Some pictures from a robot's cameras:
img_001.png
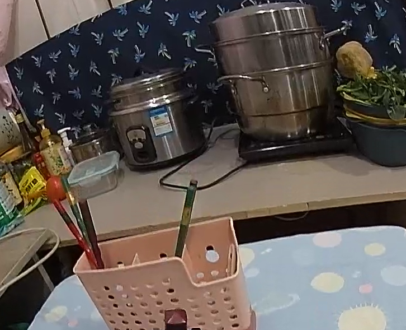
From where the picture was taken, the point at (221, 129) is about 123.4 cm away.
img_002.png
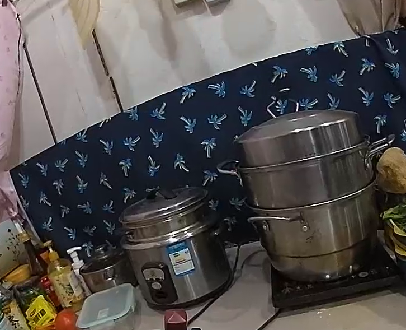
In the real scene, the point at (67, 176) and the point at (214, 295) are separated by 63.8 cm, point to point.
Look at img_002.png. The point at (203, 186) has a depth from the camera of 104.8 cm.
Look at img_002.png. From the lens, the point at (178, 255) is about 77.0 cm away.
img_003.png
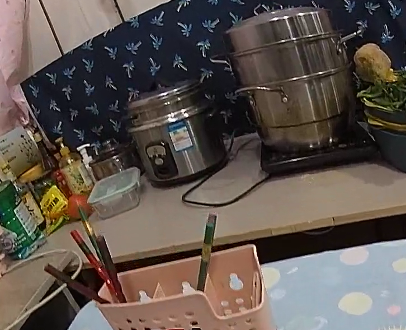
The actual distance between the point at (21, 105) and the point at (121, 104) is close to 42.3 cm.
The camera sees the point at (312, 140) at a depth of 77.2 cm.
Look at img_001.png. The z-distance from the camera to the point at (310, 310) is 40.3 cm.
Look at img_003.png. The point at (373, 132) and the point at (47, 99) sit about 113.5 cm from each other.
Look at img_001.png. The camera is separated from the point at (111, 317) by 38.6 cm.
